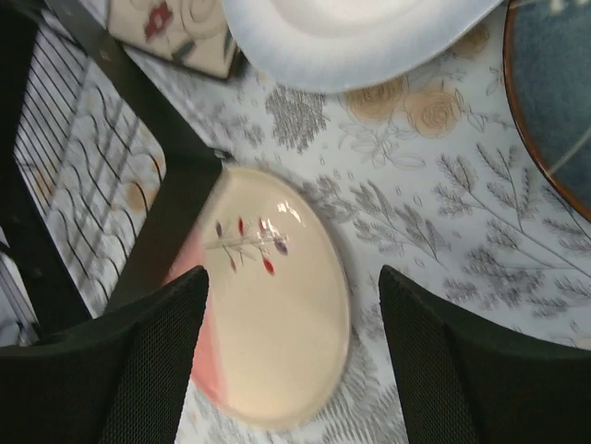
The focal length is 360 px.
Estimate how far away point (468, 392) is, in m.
0.071
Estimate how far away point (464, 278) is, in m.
0.202
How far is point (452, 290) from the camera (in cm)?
20.6
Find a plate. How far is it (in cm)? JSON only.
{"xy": [270, 360], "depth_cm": 28.3}
